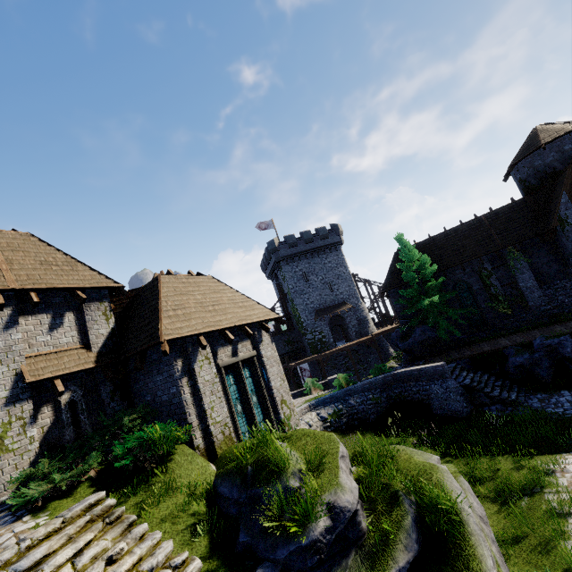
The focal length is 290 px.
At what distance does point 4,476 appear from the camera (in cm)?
777

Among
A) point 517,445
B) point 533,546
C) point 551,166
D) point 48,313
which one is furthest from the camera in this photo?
point 551,166

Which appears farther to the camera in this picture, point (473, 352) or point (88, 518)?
point (473, 352)

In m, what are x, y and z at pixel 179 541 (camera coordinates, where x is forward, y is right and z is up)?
(6.31, -2.36, -5.63)

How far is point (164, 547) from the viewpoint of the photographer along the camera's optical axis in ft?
19.5

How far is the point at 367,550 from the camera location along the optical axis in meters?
5.73

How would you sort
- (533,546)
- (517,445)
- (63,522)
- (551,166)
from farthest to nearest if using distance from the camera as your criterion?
(551,166)
(517,445)
(533,546)
(63,522)

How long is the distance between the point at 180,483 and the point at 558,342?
18.7 m

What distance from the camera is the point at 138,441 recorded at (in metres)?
7.93

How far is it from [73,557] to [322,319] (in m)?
35.7

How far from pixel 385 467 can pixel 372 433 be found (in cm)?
999

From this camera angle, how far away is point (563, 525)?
22.4ft

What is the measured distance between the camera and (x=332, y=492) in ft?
19.6

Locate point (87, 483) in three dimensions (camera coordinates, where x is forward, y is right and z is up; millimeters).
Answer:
(7523, -5231, -5208)

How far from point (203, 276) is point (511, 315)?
73.3 feet

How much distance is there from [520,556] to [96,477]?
10.8m

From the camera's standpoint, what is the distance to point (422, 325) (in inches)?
859

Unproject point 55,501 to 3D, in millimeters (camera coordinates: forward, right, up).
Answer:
(6934, -5579, -5233)

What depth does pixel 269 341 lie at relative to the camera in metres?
14.2

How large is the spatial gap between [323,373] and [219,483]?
95.8ft

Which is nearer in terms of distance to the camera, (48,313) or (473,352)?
(48,313)

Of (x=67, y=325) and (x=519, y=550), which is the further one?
(x=67, y=325)

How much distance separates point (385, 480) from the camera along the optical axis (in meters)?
6.56
